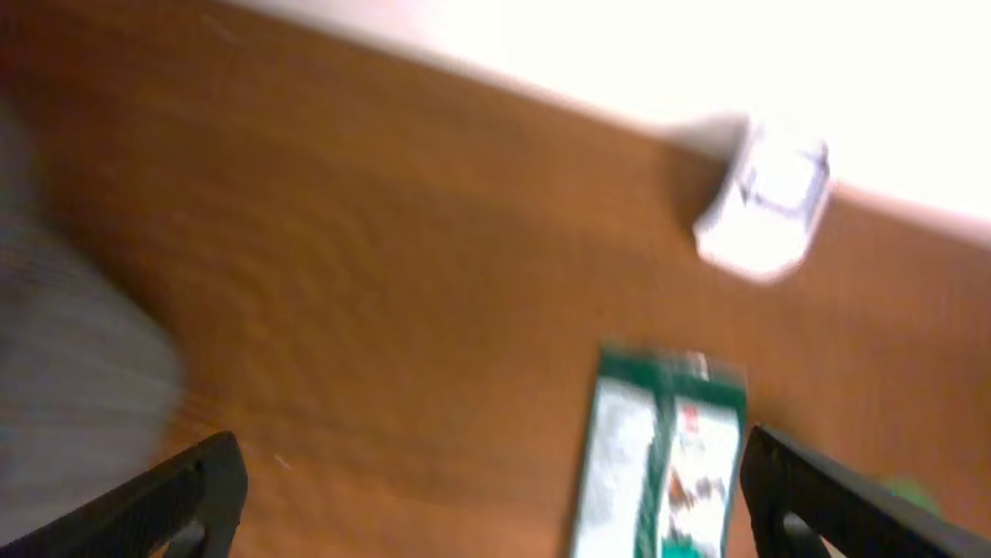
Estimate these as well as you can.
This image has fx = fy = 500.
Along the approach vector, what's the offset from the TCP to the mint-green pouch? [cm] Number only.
29.1
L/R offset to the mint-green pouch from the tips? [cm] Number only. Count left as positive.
-15.7
